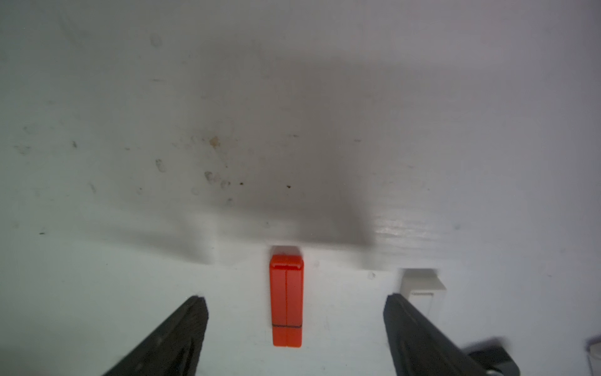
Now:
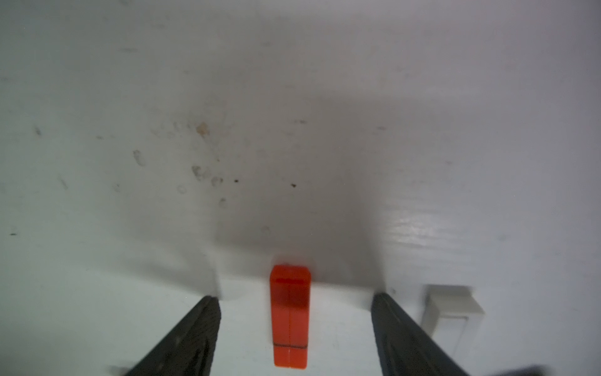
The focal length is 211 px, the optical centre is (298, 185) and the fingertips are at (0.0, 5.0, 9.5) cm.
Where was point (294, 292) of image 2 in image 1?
[290, 277]
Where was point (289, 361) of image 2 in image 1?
[286, 341]
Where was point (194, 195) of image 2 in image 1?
[205, 196]
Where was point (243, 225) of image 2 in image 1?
[246, 220]
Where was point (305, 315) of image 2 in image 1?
[300, 297]
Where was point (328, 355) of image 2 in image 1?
[320, 336]
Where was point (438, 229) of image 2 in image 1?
[407, 221]
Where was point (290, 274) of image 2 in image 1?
[287, 262]
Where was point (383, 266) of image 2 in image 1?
[365, 253]
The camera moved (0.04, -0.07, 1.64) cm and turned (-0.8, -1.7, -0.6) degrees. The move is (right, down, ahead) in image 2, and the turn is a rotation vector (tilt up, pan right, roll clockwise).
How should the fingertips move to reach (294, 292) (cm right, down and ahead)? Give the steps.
In image 1: (290, 277)
Lens distortion: small
Corrected for the turn = (290, 277) rotated by (0.8, 1.7, 0.6) degrees = (295, 273)
Parallax in y = 273 - 292 = -19 px
Pixels from centre = 273 - 185 = 88 px
Depth = (focal length · move down - pixels from centre · move ahead) / parallax = (211 · (-0.07) - 88 · 1.64) / (-19) = (-14.77 - 144.32) / (-19) = -159.09 / (-19) = 8.4 cm
Right of the camera ≈ -0.1 cm
Down from the camera ≈ 4.0 cm
From the fingertips = (right, down, depth) - fingertips = (-0.1, 4.0, 8.4) - (0.0, 5.0, 9.5) = (-0.1, -1.0, -1.1) cm
Would the fingertips close on that exact spot? maybe
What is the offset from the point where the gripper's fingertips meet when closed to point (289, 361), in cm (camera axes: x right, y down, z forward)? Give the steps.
In image 1: (286, 341)
Lens distortion: small
Corrected for the turn = (286, 341) rotated by (0.8, 1.7, 0.6) degrees = (291, 336)
Parallax in y = 336 - 361 = -25 px
Pixels from centre = 336 - 185 = 151 px
Depth = (focal length · move down - pixels from centre · move ahead) / parallax = (211 · (-0.07) - 151 · 1.64) / (-25) = (-14.77 - 247.64) / (-25) = -262.41 / (-25) = 10.5 cm
Right of the camera ≈ -0.4 cm
Down from the camera ≈ 8.2 cm
From the fingertips = (right, down, depth) - fingertips = (-0.4, 8.2, 10.5) - (0.0, 5.0, 9.5) = (-0.4, 3.2, 1.0) cm
Would the fingertips close on that exact spot? no
